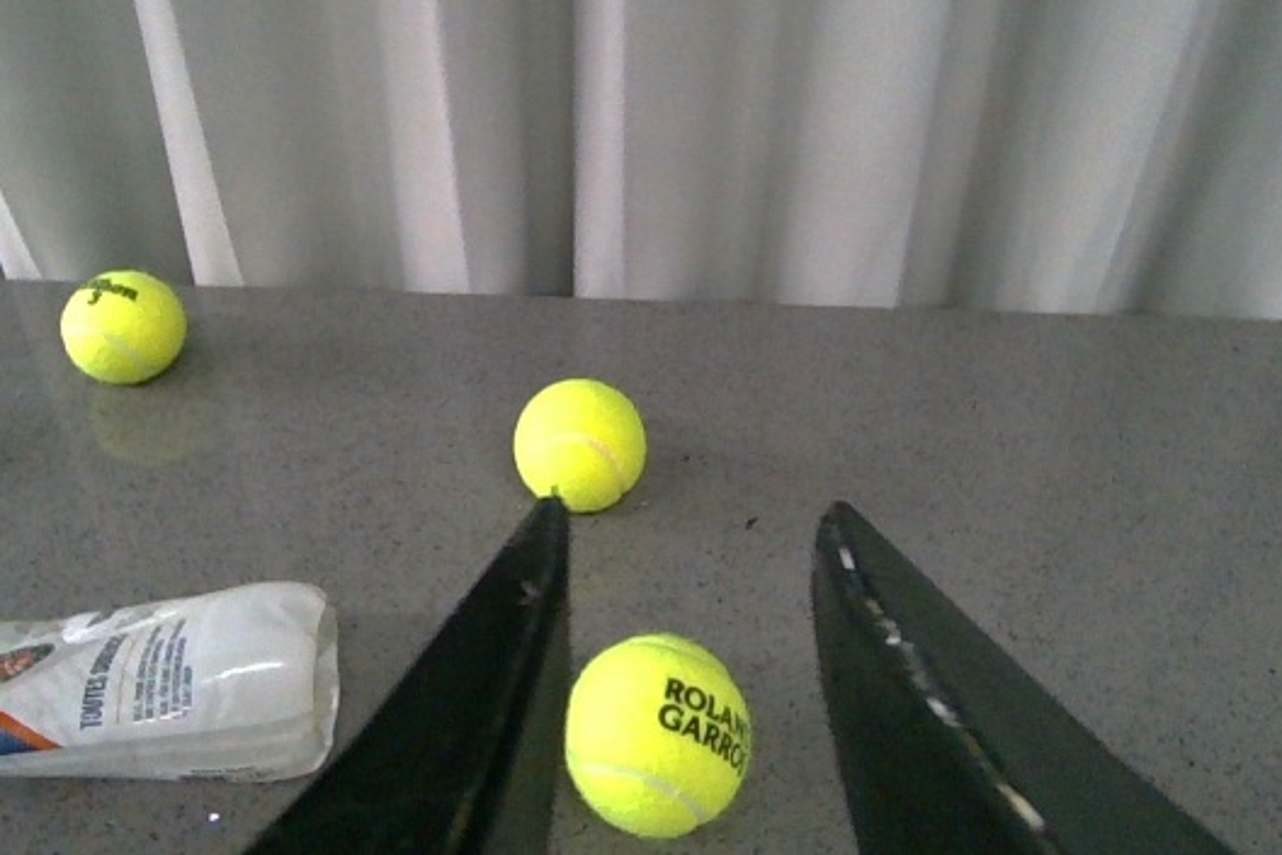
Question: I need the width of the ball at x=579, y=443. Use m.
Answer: Maybe 0.066 metres.

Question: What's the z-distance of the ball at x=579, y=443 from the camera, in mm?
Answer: The depth is 479 millimetres.

